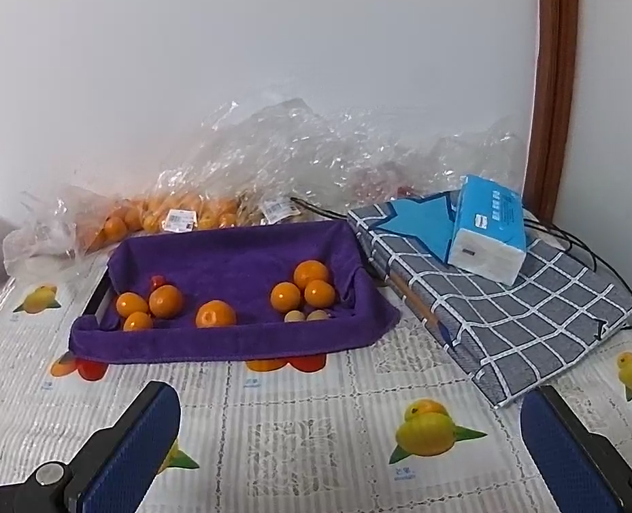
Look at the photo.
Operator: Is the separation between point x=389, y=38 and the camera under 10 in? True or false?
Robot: false
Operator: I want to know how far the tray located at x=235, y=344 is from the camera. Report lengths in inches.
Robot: The tray located at x=235, y=344 sits about 16.1 in away.
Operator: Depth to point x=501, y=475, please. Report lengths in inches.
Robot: I'd say 11.1 in.
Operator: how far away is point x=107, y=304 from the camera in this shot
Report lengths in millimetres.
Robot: Depth: 490 mm.
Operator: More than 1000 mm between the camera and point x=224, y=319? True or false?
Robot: false
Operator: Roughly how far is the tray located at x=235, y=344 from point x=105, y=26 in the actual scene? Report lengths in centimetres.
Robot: Just about 56.7 cm.
